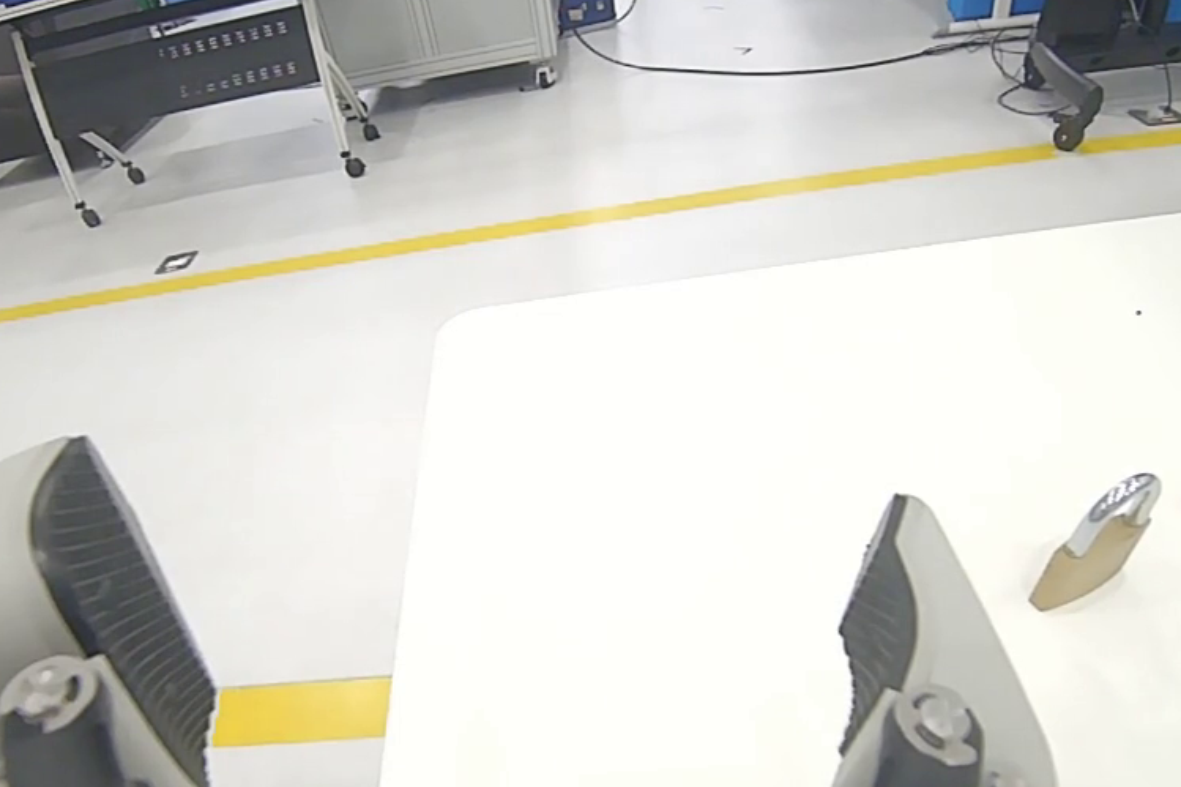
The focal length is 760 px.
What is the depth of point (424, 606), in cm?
35.5
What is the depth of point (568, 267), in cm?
199.0
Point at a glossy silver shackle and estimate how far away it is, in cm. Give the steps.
Pixel: (1132, 497)
Endpoints: (1077, 556), (1156, 476)
Size in pixels = sqrt((1156 - 1077)**2 + (556 - 476)**2) = 112 px
True size ~ 4.1 cm
Depth = focal length * true size / size in pixels = 760 * 4.1 / 112 = 27.8 cm
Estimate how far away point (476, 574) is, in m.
0.36
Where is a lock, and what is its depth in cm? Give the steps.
Pixel: (1079, 576)
Endpoints: (1046, 609), (1156, 477)
Size in pixels = sqrt((1156 - 1046)**2 + (609 - 477)**2) = 172 px
True size ~ 6.5 cm
Depth = focal length * true size / size in pixels = 760 * 6.5 / 172 = 28.7 cm
